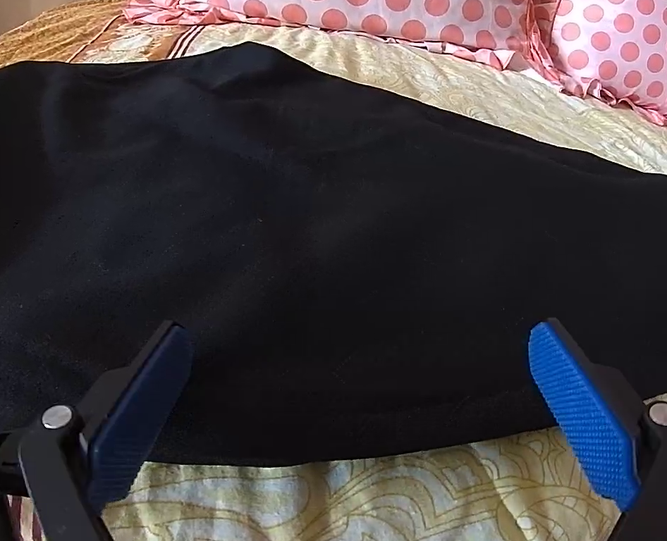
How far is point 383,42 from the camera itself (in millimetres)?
427

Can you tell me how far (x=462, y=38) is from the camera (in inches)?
16.62

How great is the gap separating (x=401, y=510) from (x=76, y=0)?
725 millimetres

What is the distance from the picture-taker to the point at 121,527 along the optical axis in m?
0.10

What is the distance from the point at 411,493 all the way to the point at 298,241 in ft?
0.35

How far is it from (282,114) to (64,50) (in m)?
0.26

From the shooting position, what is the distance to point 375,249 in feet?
0.59

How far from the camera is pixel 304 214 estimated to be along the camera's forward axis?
190mm

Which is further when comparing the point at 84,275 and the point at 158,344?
the point at 84,275

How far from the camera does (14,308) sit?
0.12m

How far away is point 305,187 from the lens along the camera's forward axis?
206 mm

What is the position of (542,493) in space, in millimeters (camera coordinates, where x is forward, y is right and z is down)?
(120, 67, 78)

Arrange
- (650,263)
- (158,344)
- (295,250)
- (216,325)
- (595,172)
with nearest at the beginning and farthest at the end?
1. (158,344)
2. (216,325)
3. (295,250)
4. (650,263)
5. (595,172)

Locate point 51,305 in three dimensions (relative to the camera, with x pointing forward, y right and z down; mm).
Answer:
(129, -99, 16)

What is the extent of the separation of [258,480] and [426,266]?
10.9 centimetres

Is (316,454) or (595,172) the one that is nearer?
(316,454)

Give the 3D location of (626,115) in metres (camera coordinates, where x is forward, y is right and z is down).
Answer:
(0.440, 0.379, -0.189)

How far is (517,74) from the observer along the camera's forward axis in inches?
16.93

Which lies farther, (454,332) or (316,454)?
(454,332)

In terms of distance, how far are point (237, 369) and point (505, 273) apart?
12.2 cm

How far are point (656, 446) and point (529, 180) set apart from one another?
0.623 ft

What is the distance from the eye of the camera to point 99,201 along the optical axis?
6.75 inches

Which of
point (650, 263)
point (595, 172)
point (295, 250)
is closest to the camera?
point (295, 250)
